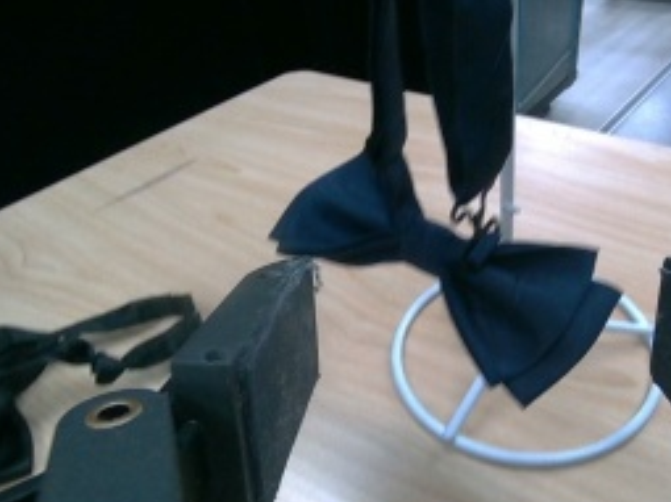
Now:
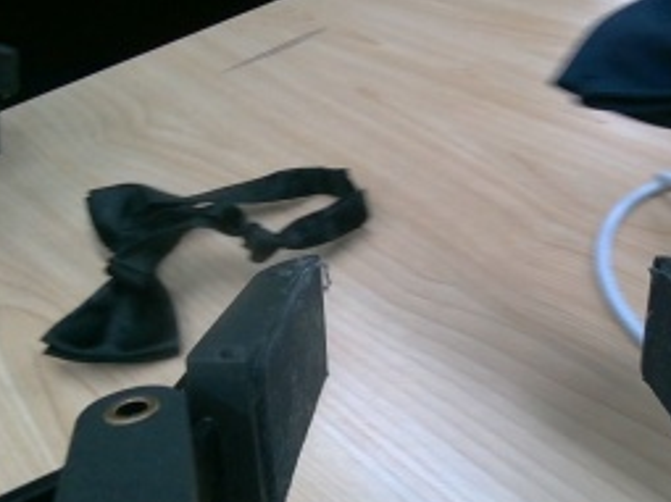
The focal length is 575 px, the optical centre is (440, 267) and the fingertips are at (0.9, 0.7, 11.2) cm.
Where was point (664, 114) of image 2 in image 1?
[344, 257]
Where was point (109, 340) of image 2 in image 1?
out of view
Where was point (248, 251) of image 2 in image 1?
[95, 376]
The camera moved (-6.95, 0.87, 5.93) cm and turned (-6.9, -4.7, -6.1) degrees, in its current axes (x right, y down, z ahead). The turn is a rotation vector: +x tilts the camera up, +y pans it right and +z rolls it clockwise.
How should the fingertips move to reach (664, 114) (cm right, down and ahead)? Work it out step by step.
Match in image 1: (344, 257)
Lens distortion: small
Without the rotation = (344, 257) rotated by (6.9, 4.7, 6.1) degrees = (396, 180)
Shift in x = 396 - 664 = -268 px
Pixels from centre = 396 - 440 = -44 px
Depth = (focal length * move right - pixels from centre * move ahead) / shift = (575 * (-6.95) - (-44) * 5.93) / (-268) = (-3996.25 - (-260.92)) / (-268) = -3735.33 / (-268) = 13.9 cm
Right of the camera = (x - centre x) * depth / focal length = (664 - 440) * 13.9 / 575 = 5.4 cm
Down from the camera = (y - centre y) * depth / focal length = (114 - 267) * 13.9 / 575 = -3.7 cm
Offset = (right, down, depth) - fingertips = (5.4, -3.7, 13.9) - (0.9, 0.7, 11.2) = (4.5, -4.4, 2.7) cm
Between the fingers? no
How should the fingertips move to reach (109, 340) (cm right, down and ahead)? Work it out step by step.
Match in image 1: out of view, so can't triangulate
Estimated depth ~ 21.3 cm
Right of the camera = (x - centre x) * depth / focal length = (109 - 440) * 21.3 / 575 = -12.3 cm
Down from the camera = (y - centre y) * depth / focal length = (340 - 267) * 21.3 / 575 = 2.7 cm
Offset = (right, down, depth) - fingertips = (-12.3, 2.7, 21.3) - (0.9, 0.7, 11.2) = (-13.2, 2.0, 10.1) cm
Between the fingers? no
